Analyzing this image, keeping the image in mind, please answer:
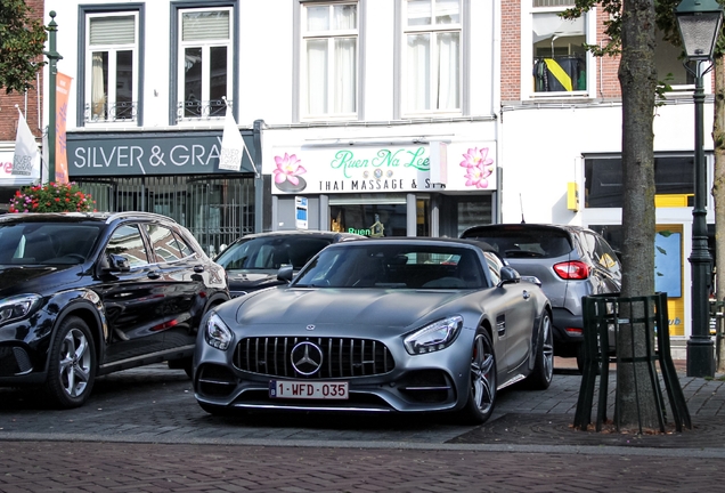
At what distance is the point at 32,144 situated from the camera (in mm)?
24547

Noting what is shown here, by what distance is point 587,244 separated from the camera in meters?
13.4

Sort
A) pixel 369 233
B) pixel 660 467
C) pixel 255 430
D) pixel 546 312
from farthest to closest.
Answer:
pixel 369 233
pixel 546 312
pixel 255 430
pixel 660 467

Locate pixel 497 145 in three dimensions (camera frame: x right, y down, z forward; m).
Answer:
(2.69, -2.01, 22.84)

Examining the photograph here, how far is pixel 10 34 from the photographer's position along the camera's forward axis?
58.9 ft

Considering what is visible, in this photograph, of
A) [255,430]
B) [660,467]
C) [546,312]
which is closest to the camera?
[660,467]

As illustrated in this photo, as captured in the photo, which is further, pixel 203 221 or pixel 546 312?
pixel 203 221

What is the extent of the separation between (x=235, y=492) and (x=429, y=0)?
19182 mm

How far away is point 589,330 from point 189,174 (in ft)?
57.6

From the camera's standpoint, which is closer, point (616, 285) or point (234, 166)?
point (616, 285)

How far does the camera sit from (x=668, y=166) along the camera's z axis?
2206 centimetres

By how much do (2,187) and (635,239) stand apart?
19.8 m

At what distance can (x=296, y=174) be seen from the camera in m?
24.1

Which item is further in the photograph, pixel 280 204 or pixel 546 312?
pixel 280 204

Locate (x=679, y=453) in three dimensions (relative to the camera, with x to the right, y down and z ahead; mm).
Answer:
(1974, 1287, 7141)

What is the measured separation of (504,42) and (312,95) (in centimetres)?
427

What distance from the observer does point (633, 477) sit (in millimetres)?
6258

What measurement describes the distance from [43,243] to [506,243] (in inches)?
211

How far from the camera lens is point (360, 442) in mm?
7520

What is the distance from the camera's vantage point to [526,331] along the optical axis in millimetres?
10102

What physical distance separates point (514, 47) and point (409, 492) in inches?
715

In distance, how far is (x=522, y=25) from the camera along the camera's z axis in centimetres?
2289

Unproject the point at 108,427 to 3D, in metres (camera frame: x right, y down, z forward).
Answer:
(-1.85, 1.32, 8.39)
